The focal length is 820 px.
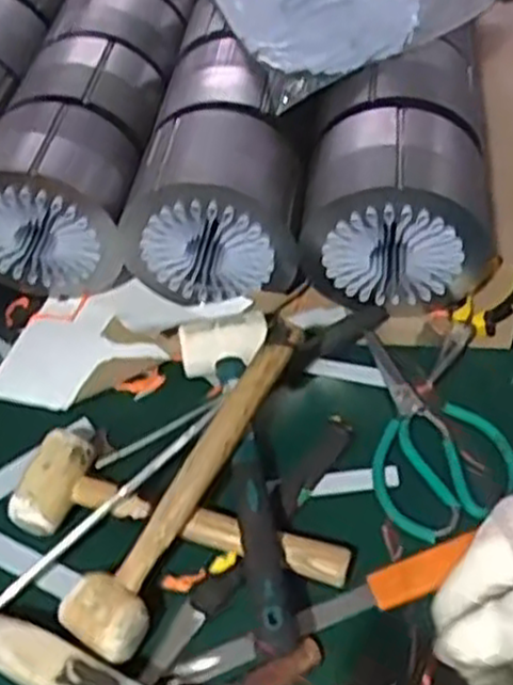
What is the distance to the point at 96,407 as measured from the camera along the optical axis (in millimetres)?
725

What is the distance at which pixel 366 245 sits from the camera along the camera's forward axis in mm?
681

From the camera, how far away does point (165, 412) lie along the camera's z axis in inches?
29.13

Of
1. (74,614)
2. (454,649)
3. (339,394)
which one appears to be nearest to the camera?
(454,649)

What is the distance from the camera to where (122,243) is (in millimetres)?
743

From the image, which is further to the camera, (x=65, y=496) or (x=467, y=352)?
(x=467, y=352)

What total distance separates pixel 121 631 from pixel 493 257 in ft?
1.567

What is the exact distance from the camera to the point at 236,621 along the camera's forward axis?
0.591m

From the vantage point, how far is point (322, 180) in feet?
2.427

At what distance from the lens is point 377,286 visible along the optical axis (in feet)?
2.396

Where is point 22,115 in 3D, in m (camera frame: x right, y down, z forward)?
(-0.218, -0.212, 0.753)

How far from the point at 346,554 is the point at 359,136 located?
1.151ft

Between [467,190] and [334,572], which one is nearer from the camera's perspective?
[334,572]

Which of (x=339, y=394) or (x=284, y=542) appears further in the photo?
(x=339, y=394)

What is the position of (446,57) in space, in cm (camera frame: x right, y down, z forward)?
(18.6, -28.0, 77.6)

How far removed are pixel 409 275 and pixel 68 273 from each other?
320mm

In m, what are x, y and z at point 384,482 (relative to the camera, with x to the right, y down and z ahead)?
(0.101, 0.109, 0.650)

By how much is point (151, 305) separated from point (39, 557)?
0.258m

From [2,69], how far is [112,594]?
1.893 ft

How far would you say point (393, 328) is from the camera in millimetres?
759

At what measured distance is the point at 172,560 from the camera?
63.2cm

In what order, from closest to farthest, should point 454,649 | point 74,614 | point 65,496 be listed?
point 454,649 < point 74,614 < point 65,496

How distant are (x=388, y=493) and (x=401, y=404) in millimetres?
80
